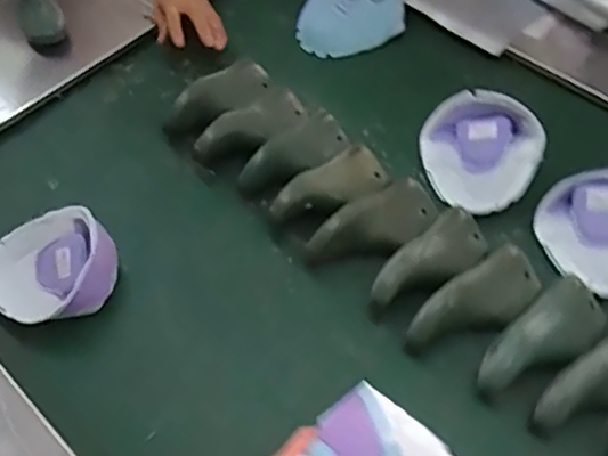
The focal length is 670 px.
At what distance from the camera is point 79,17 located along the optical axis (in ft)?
3.69

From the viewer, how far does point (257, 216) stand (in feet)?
2.80

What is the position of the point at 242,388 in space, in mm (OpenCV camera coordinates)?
(-65, 170, 709)

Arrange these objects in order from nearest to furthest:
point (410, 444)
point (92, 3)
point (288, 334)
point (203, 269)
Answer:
1. point (410, 444)
2. point (288, 334)
3. point (203, 269)
4. point (92, 3)

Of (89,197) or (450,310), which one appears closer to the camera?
(450,310)

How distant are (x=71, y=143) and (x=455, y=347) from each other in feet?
1.90

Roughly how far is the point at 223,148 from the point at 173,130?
8.8 cm

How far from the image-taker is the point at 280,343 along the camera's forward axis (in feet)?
2.42

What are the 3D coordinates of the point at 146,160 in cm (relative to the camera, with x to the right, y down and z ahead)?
(-21.6, -9.3, 91.5)

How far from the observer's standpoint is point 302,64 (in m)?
1.00

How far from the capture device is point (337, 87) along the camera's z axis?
98.1 cm

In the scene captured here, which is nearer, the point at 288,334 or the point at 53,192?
the point at 288,334

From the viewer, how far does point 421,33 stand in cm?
100.6

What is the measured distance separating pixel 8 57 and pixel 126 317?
18.84 inches

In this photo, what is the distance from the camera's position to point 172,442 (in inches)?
27.10

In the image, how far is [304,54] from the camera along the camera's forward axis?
1015 millimetres

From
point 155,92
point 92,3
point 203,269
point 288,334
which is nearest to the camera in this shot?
point 288,334

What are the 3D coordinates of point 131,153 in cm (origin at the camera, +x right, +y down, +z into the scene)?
(-23.8, -10.3, 91.9)

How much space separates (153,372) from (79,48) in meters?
0.65

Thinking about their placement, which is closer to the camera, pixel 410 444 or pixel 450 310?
pixel 410 444

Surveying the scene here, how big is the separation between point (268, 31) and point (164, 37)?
0.16 metres

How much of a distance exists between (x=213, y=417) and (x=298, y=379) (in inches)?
3.81

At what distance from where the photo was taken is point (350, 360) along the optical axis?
28.68 inches
